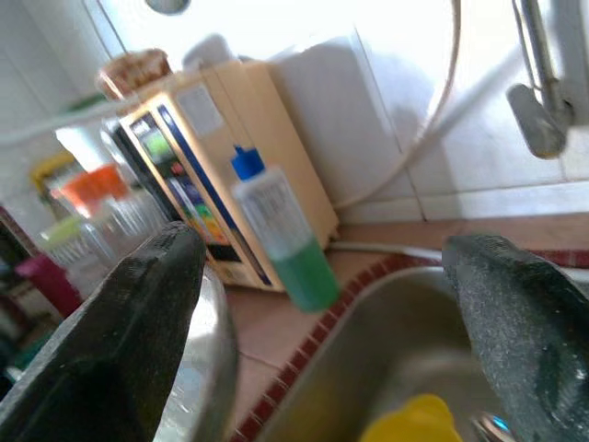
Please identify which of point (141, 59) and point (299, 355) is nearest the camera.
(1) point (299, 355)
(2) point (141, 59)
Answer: (1) point (299, 355)
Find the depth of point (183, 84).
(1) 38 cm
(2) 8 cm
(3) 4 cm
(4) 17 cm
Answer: (1) 38 cm
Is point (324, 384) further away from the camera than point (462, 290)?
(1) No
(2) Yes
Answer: (2) Yes
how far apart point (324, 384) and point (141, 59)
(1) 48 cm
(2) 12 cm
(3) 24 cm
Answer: (1) 48 cm
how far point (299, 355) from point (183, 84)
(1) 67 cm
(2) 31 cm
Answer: (2) 31 cm
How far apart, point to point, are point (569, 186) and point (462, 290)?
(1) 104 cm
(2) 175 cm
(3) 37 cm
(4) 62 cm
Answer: (3) 37 cm
